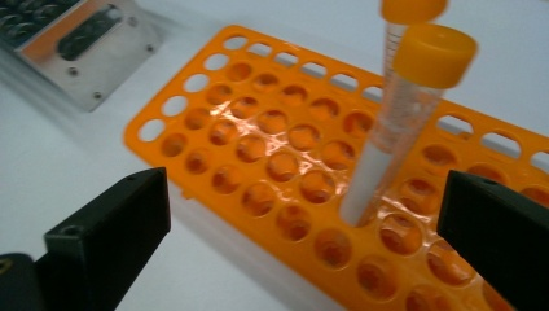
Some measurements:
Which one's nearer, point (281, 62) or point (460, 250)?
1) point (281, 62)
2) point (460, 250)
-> 2
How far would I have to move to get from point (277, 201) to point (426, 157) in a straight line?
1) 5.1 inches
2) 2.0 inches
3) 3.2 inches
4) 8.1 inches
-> 3
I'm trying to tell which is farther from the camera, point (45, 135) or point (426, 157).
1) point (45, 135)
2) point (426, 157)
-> 1
